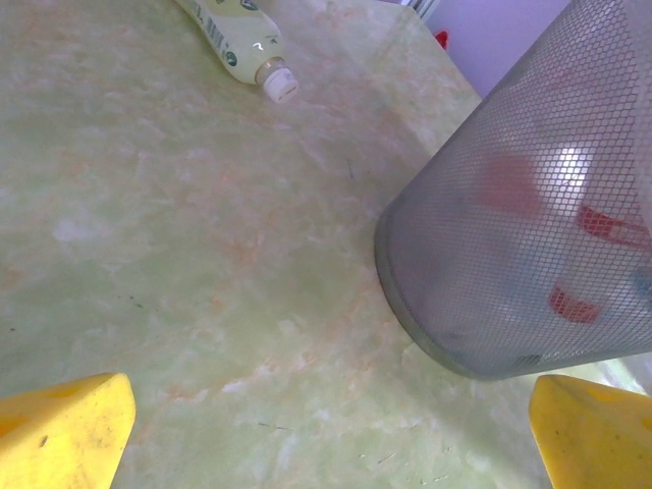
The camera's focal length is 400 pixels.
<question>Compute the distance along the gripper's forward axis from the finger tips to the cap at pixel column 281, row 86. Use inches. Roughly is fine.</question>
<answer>13 in</answer>
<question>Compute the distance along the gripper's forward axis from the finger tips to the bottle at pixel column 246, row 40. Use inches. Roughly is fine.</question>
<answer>13 in</answer>
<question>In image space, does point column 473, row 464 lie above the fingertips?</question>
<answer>no</answer>
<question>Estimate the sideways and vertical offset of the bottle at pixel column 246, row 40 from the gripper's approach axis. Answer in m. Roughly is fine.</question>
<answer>left 0.08 m, then up 0.06 m</answer>
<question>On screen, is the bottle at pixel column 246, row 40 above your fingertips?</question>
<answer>yes</answer>
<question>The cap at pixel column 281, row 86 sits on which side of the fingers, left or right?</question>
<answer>left</answer>
